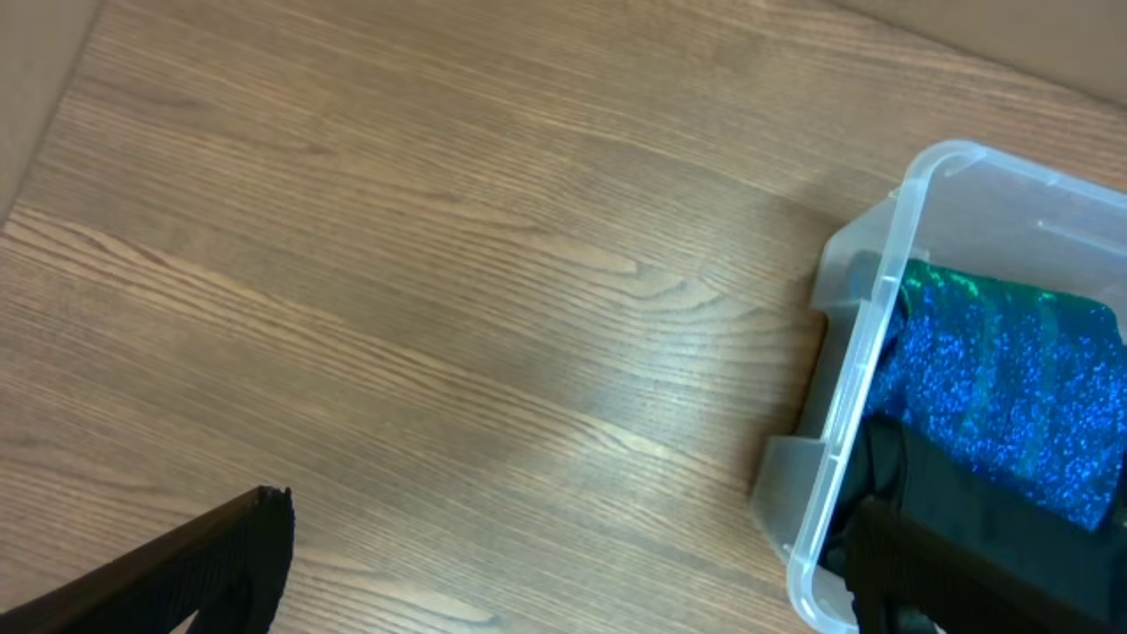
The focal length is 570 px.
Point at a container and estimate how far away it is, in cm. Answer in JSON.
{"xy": [983, 213], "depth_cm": 35.9}
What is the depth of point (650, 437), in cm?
43.3
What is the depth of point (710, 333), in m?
0.44
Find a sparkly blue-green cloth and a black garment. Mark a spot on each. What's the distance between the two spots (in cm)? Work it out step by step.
Sparkly blue-green cloth: at (999, 377), depth ≈ 37.7 cm
Black garment: at (1069, 560), depth ≈ 35.2 cm
Difference across the image ≈ 11.4 cm
Depth difference = 37.7 - 35.2 = 2.5 cm
Straight-line distance = sqrt(difference across the image^2 + depth difference^2) = sqrt(11.4^2 + 2.5^2) = 11.7 cm
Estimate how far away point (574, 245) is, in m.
0.44
